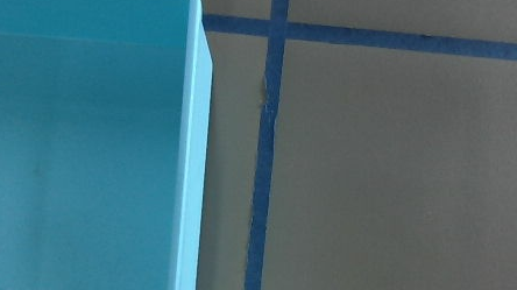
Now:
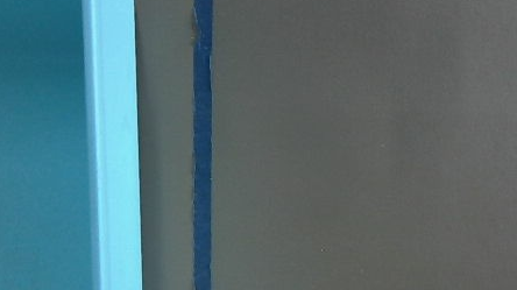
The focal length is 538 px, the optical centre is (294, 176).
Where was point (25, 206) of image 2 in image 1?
[93, 243]
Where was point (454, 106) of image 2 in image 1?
[499, 181]
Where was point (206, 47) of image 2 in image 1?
[272, 110]
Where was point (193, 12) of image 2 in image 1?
[264, 79]
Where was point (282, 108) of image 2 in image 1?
[337, 171]
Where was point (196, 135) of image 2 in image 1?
[255, 190]
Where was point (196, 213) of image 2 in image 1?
[248, 263]
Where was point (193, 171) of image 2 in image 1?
[250, 223]
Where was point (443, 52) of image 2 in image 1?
[490, 130]
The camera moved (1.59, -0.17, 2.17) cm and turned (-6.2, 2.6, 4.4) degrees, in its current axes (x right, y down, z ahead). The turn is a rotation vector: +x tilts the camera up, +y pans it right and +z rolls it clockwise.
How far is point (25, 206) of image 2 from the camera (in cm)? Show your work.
Same point in image 1: (93, 243)
Lens distortion: small
With the camera's turn undone = (93, 243) rotated by (6.2, -2.6, -4.4) degrees = (70, 201)
Parallax in x = 70 − 25 = 45 px
Pixels from centre = 70 − 294 = -224 px
Depth = (focal length × move right − pixels from centre × move ahead) ÷ parallax = (538 × 1.59 − (-224) × 2.17) ÷ 45 = (855.42 − (-486.08)) ÷ 45 = 1341.5 ÷ 45 = 29.8 cm
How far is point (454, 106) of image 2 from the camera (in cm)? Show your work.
Same point in image 1: (499, 181)
Lens distortion: small
With the camera's turn undone = (499, 181) rotated by (6.2, -2.6, -4.4) degrees = (470, 108)
Parallax in x = 470 − 454 = 16 px
Pixels from centre = 470 − 294 = 176 px
Depth = (focal length × move right − pixels from centre × move ahead) ÷ parallax = (538 × 1.59 − 176 × 2.17) ÷ 16 = (855.42 − 381.92) ÷ 16 = 473.5 ÷ 16 = 29.6 cm
